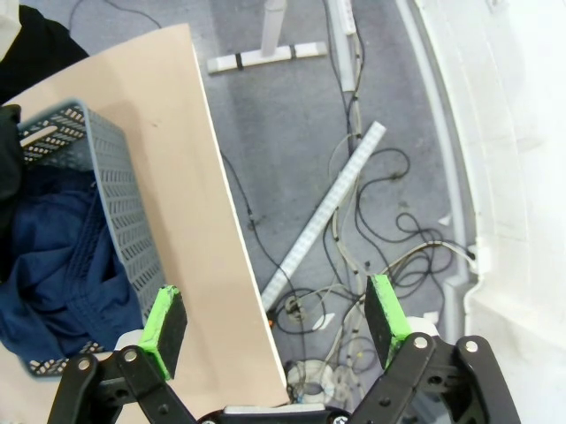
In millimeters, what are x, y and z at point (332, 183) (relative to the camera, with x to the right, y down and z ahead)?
(206, -154, 1336)

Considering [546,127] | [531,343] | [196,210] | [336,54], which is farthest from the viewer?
[336,54]

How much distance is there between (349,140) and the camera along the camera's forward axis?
52.16 inches

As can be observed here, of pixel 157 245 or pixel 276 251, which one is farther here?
pixel 276 251

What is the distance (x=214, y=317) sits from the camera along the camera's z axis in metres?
0.438

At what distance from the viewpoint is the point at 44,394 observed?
42.9 centimetres

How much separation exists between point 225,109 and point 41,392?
1.166m

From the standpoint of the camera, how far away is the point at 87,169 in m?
0.395

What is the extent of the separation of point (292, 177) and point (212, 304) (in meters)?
0.939

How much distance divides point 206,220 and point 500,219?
1232 mm

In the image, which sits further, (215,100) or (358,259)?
(358,259)

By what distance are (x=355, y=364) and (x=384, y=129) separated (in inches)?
42.95

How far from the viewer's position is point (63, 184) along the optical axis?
340mm

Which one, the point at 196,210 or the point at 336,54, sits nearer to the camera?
the point at 196,210

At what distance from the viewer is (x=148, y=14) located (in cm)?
118.0

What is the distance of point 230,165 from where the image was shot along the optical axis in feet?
4.220

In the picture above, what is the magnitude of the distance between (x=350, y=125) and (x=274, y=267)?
2.227ft

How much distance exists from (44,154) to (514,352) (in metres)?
1.571

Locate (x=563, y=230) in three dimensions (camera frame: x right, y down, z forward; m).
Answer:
(0.930, 0.033, 0.785)

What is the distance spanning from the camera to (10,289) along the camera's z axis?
0.762 feet

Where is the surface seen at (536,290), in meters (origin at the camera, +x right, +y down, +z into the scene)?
(0.981, 0.271, 0.965)

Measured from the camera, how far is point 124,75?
390 millimetres

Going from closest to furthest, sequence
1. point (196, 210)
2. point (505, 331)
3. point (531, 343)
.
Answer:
point (196, 210), point (531, 343), point (505, 331)
